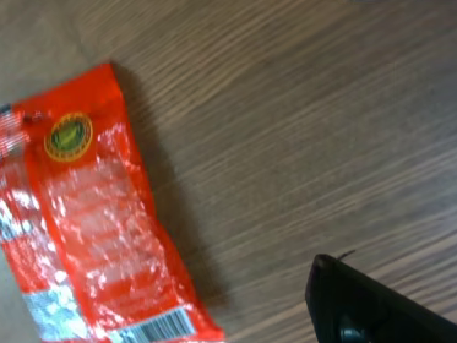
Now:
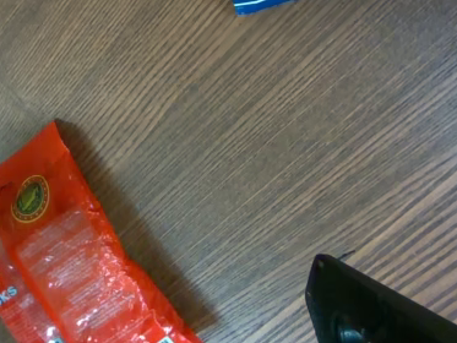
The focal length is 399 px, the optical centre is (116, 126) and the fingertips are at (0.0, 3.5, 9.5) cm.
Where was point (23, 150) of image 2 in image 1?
[70, 84]
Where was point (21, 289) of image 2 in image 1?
[36, 227]
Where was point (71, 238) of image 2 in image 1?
[105, 186]
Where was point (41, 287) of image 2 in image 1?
[60, 229]
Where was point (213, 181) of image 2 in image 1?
[263, 163]
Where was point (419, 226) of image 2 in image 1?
out of view
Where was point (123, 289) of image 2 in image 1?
[148, 250]
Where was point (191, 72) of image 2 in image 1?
[271, 46]
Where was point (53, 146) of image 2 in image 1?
[105, 87]
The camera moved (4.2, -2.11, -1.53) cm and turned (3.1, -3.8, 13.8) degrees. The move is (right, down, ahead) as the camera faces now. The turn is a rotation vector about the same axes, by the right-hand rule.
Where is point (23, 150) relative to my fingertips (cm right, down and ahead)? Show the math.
Same point in image 1: (70, 84)
Lens distortion: small
Without the rotation = (70, 84) rotated by (-3.1, 3.8, -13.8) degrees = (91, 115)
Disparity in x = 91 - 23 = 68 px
Pixels from centre = 91 - 116 = -25 px
Depth = (focal length × move right - pixels from centre × move ahead) / disparity = (399 × 4.2 - (-25) × (-1.53)) / 68 = (1675.8 - 38.25) / 68 = 1637.55 / 68 = 24.1 cm
Right of the camera = (x - centre x) × depth / focal length = (23 - 116) × 24.1 / 399 = -5.6 cm
Down from the camera = (y - centre y) × depth / focal length = (150 - 126) × 24.1 / 399 = 1.4 cm
From the fingertips = (right, down, depth) - fingertips = (-5.6, 1.4, 24.1) - (0.0, 3.5, 9.5) = (-5.6, -2.1, 14.6) cm
Would closing now pinch that exact spot? no
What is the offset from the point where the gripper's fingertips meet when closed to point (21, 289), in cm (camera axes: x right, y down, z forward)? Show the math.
Same point in image 1: (36, 227)
Lens distortion: small
Without the rotation = (36, 227) rotated by (-3.1, 3.8, -13.8) degrees = (91, 262)
Disparity in x = 91 - 21 = 70 px
Pixels from centre = 91 - 116 = -25 px
Depth = (focal length × move right - pixels from centre × move ahead) / disparity = (399 × 4.2 - (-25) × (-1.53)) / 70 = (1675.8 - 38.25) / 70 = 1637.55 / 70 = 23.4 cm
Right of the camera = (x - centre x) × depth / focal length = (21 - 116) × 23.4 / 399 = -5.6 cm
Down from the camera = (y - centre y) × depth / focal length = (289 - 126) × 23.4 / 399 = 9.6 cm
From the fingertips = (right, down, depth) - fingertips = (-5.6, 9.6, 23.4) - (0.0, 3.5, 9.5) = (-5.6, 6.1, 13.9) cm
Would closing now pinch that exact spot? no
